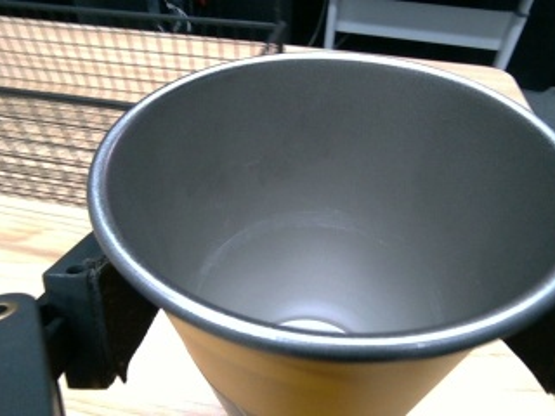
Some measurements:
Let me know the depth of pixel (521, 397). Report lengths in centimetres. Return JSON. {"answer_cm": 15.4}
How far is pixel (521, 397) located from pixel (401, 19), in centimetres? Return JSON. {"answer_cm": 171.0}
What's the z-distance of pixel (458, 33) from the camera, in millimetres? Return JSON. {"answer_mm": 1545}
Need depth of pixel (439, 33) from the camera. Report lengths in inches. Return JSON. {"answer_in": 61.5}
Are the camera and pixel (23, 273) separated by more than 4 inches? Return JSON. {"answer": true}
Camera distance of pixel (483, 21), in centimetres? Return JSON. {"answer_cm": 149.3}
